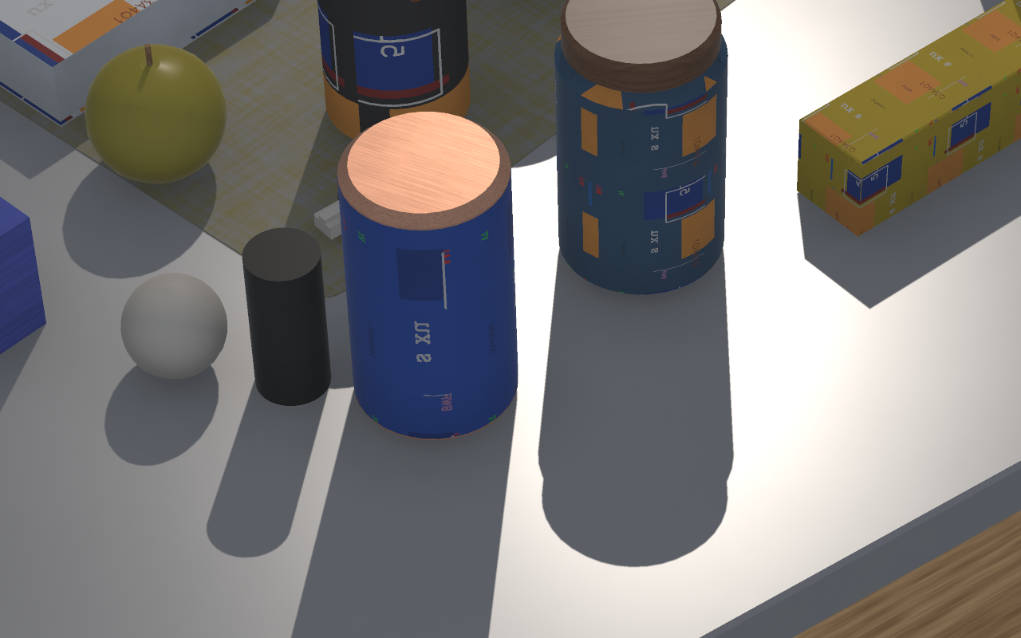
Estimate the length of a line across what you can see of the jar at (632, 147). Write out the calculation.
Physical span ≈ 6.8 cm
Edge pixels: (557, 147), (726, 147)
Span in pixels = 726 − 557 = 169 px
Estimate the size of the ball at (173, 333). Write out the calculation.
Physical span ≈ 4.2 cm
Edge pixels: (173, 273), (173, 379)
Span in pixels = 379 − 273 = 106 px
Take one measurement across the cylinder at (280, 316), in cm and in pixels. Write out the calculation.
Physical span ≈ 3.0 cm
Edge pixels: (249, 320), (325, 312)
Span in pixels = √((325 − 249)² + (320 − 312)²) = 76 px
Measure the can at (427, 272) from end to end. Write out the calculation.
Physical span ≈ 13.3 cm
Edge pixels: (422, 111), (433, 439)
Span in pixels = √((433 − 422)² + (439 − 111)²) = 328 px
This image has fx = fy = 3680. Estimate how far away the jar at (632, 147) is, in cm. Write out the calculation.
Depth = focal length × physical span ÷ span in pixels = 3680 × 6.8 ÷ 169 = 148.1 cm
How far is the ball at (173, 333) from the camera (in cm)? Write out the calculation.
Depth = focal length × physical span ÷ span in pixels = 3680 × 4.2 ÷ 106 = 145.8 cm
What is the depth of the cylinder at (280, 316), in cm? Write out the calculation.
Depth = focal length × physical span ÷ span in pixels = 3680 × 3.0 ÷ 76 = 145.3 cm
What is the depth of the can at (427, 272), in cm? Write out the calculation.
Depth = focal length × physical span ÷ span in pixels = 3680 × 13.3 ÷ 328 = 149.2 cm
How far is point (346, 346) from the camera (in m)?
1.497
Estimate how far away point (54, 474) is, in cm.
145.0
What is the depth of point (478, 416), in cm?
145.0
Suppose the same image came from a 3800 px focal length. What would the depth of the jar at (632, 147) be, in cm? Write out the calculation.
Depth = focal length × physical span ÷ span in pixels = 3800 × 6.8 ÷ 169 = 152.9 cm
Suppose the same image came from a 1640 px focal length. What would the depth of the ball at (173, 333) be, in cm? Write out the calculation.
Depth = focal length × physical span ÷ span in pixels = 1640 × 4.2 ÷ 106 = 65.0 cm
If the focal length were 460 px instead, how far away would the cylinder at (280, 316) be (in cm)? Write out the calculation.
Depth = focal length × physical span ÷ span in pixels = 460 × 3.0 ÷ 76 = 18.2 cm
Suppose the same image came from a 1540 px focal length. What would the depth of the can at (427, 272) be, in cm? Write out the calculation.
Depth = focal length × physical span ÷ span in pixels = 1540 × 13.3 ÷ 328 = 62.4 cm
